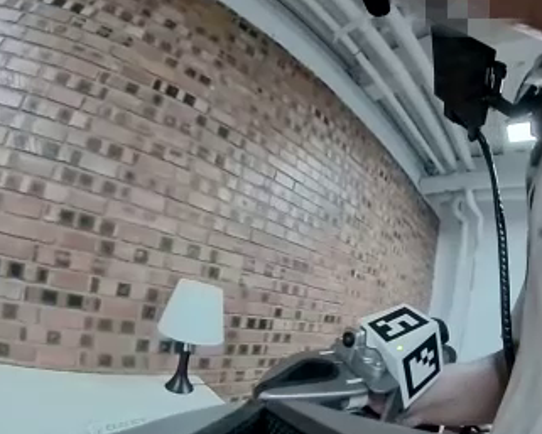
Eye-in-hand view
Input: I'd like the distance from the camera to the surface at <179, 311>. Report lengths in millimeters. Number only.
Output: 667
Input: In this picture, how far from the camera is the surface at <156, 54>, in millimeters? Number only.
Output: 849
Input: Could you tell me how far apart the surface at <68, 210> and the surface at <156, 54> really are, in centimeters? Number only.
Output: 63.2
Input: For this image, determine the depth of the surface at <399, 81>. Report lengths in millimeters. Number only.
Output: 1451
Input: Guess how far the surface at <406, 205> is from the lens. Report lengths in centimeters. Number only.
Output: 208.3
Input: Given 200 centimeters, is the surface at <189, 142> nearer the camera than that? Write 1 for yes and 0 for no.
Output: 1
